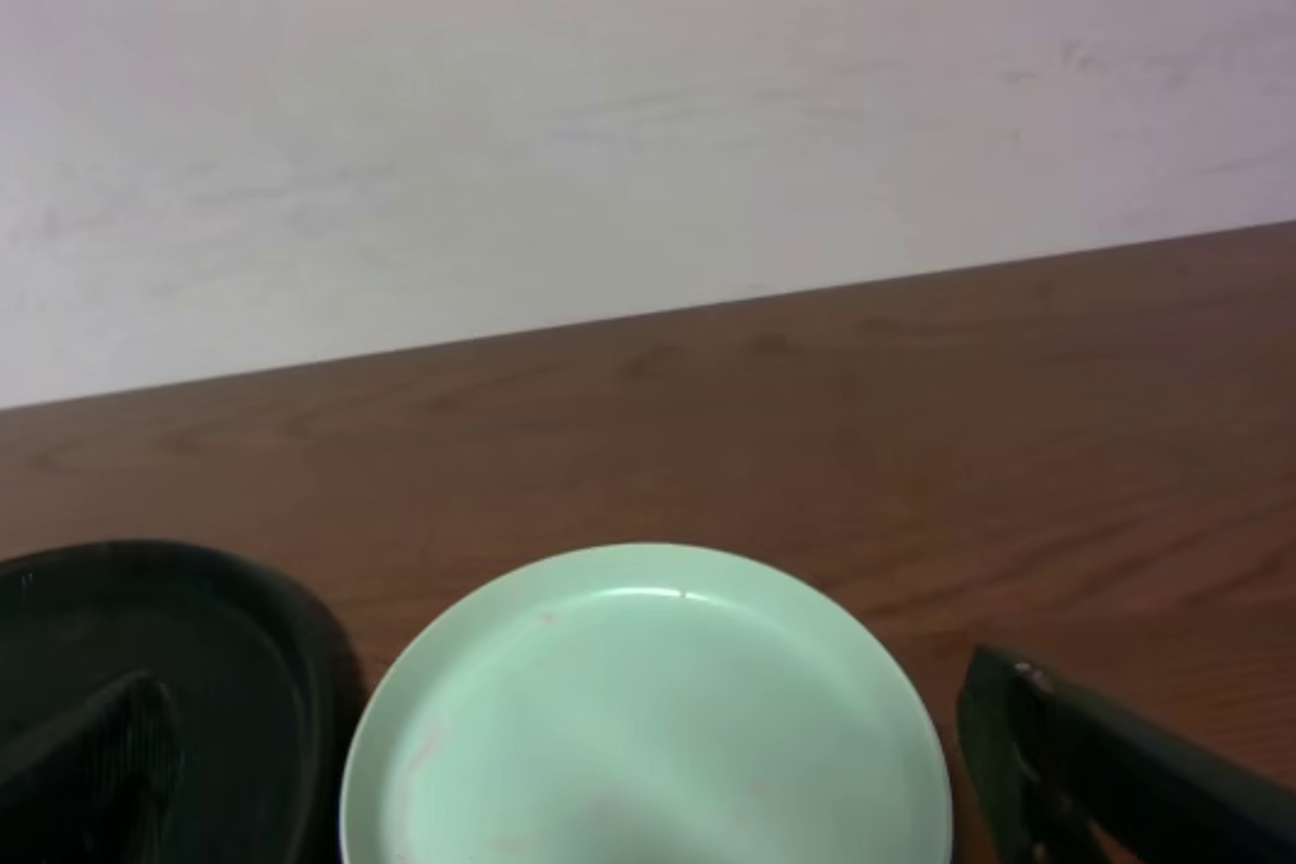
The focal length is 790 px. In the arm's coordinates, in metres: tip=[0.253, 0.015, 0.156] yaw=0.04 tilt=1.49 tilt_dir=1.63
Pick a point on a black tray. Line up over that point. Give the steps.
Black tray: pixel (42, 660)
Where the gripper would land: below the picture
Error right in the picture ≈ -0.276 m
Error up in the picture ≈ 0.208 m
Picture right, in the arm's axes = (cos(yaw), sin(yaw)) = (cos(0.04), sin(0.04)) = (0.999, 0.040)
Picture up, in the arm's axes = (-sin(yaw), cos(yaw)) = (-0.040, 0.999)
Move = error right × picture right + error up × picture up = -0.276 × (0.999, 0.040) + 0.208 × (-0.040, 0.999) = (-0.284, 0.197) m
New position = tip + move = (0.253, 0.015) + (-0.284, 0.197) = (-0.031, 0.212) m
Length of the move = √((-0.284)² + 0.197²) = 0.346 m
Lined up before moving (within 0.02 m)? 0.346 ≥ 0.02, so no
